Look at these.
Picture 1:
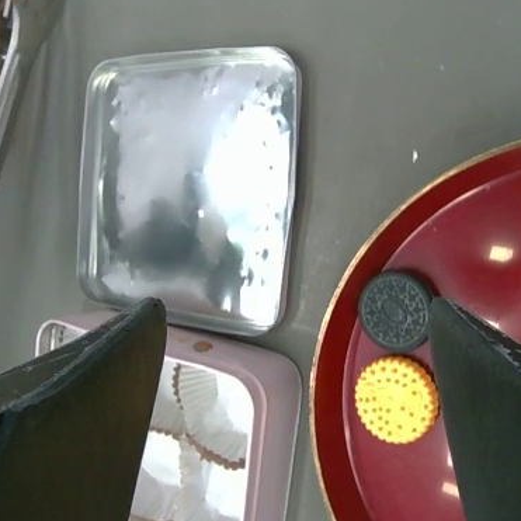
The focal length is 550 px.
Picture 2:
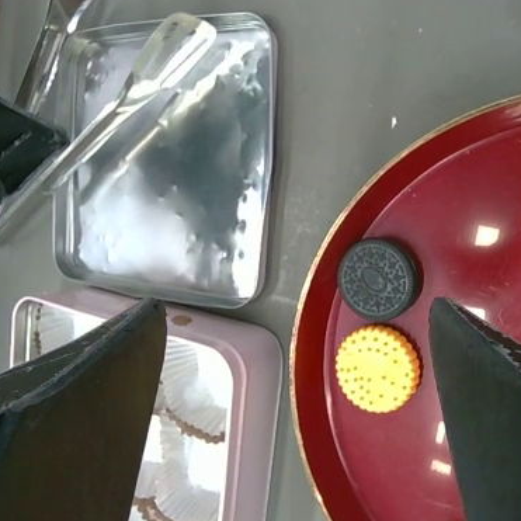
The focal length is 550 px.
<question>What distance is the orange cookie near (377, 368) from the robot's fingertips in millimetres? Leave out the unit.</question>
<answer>169</answer>
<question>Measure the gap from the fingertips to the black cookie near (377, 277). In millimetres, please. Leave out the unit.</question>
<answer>155</answer>
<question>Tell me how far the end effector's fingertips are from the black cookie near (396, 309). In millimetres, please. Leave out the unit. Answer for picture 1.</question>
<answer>164</answer>
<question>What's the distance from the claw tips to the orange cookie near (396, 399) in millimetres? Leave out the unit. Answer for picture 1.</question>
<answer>181</answer>
